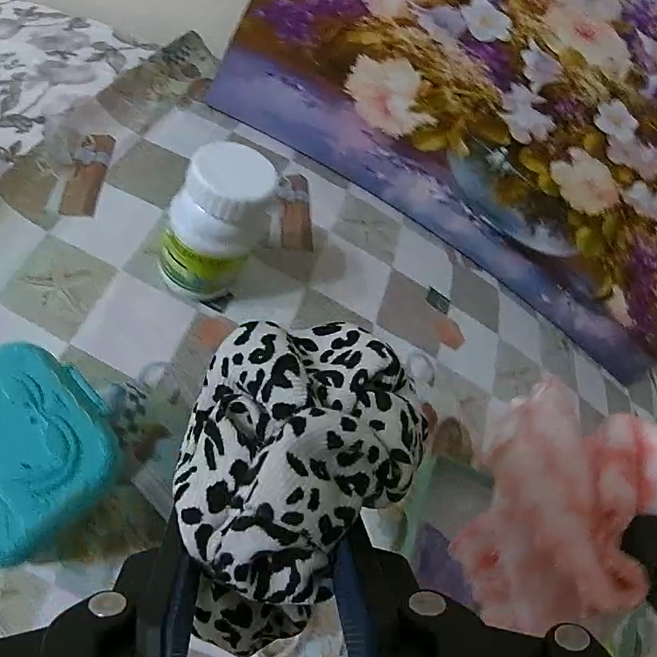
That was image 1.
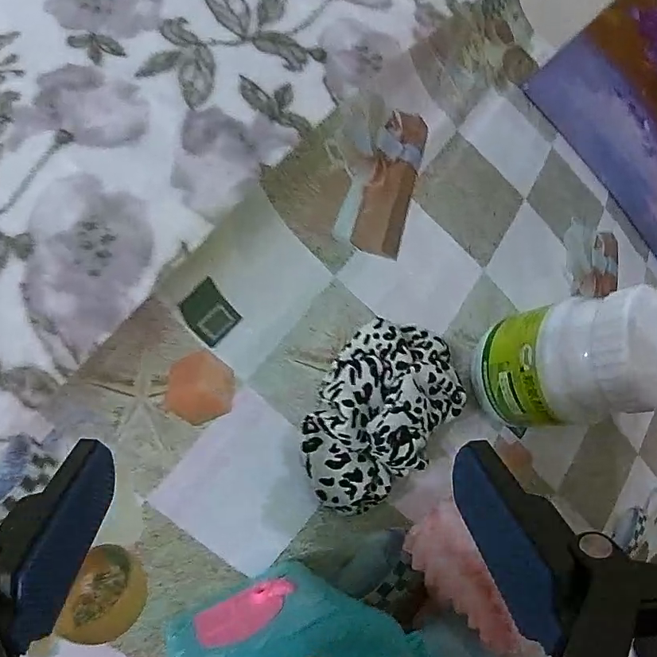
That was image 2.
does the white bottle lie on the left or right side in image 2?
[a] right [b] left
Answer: a
